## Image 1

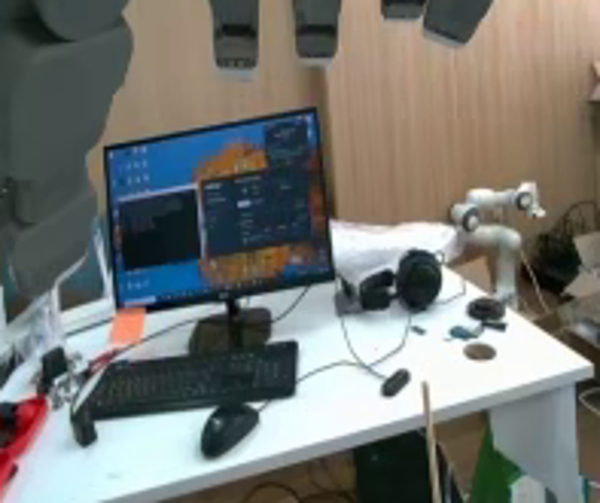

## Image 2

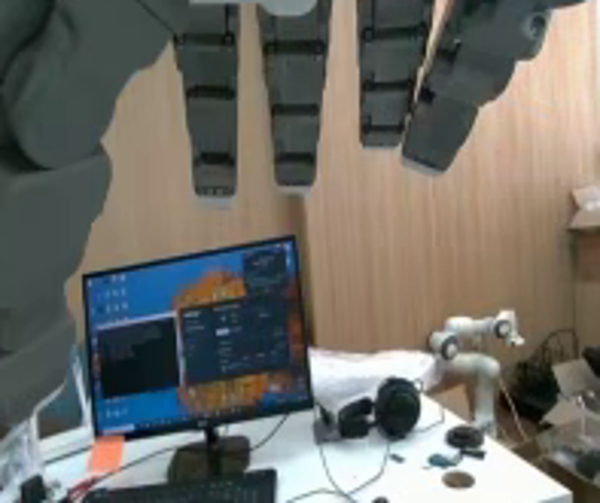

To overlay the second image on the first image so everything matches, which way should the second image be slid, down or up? up
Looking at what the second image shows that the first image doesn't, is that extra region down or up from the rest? up
